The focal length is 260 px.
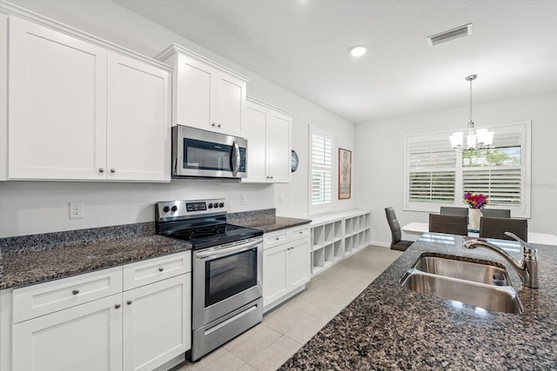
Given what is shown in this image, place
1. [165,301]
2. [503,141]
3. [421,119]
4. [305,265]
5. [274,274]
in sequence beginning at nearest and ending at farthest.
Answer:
[165,301], [274,274], [305,265], [503,141], [421,119]

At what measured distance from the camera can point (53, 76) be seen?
153 cm

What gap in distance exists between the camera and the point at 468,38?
2.47 m

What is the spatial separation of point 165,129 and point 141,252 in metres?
0.97

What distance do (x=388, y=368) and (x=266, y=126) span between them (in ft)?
8.79

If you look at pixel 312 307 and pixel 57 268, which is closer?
pixel 57 268

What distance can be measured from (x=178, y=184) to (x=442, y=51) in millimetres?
3059

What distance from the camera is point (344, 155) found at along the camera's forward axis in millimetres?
5430

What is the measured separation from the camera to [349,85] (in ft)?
12.0

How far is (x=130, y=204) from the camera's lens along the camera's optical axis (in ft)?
6.88

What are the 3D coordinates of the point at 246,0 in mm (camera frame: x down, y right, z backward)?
(-1459, -250, -2012)

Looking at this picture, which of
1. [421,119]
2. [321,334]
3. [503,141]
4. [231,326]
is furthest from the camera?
[421,119]

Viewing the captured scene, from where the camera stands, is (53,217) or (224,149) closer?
(53,217)

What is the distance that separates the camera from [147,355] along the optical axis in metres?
1.65

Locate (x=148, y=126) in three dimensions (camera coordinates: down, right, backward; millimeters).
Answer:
(-454, -999, -1963)

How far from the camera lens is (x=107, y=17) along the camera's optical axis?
202cm

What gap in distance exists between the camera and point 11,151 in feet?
4.59

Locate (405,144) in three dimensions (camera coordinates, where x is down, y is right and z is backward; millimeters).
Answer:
(-828, 2562, -5172)

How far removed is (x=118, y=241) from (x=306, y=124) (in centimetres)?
324

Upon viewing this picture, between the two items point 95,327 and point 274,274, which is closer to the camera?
point 95,327

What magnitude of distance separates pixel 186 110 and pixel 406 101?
12.3 ft

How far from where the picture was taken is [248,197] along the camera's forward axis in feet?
10.3

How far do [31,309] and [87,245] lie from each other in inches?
24.1
